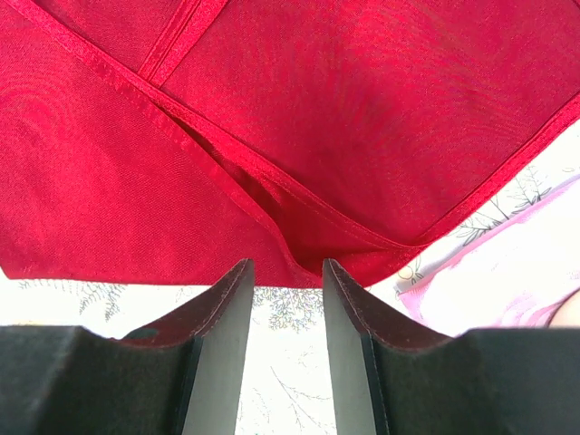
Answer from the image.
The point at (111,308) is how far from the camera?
Depth: 9.0 inches.
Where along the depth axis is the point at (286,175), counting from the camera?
The depth is 7.5 inches.
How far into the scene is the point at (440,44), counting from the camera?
That's 6.4 inches.
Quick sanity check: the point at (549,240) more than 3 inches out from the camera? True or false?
true
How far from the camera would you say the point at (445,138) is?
Approximately 6.8 inches.
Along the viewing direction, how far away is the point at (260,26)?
6.8 inches.
